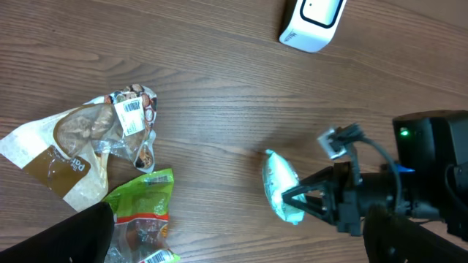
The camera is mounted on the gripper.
Need the left-right offset of the packet @ (137,200) wrt the fingertips. (in centimetres) Spell it out.
fifteen centimetres left
Tell me the distance from the camera to the packet @ (137,200). (in centimetres) Spell it out.
thirty-seven centimetres
